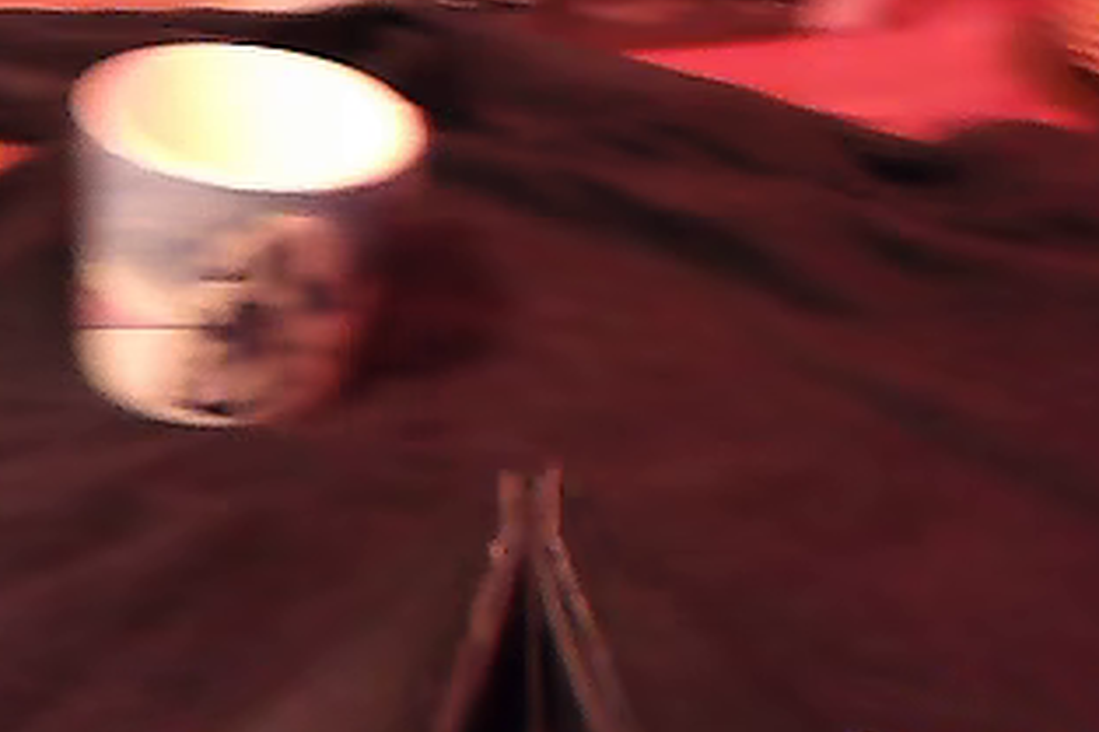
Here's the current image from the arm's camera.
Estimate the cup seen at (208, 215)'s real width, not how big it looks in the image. 8.4 cm
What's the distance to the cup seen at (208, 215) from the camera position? 39.2 cm
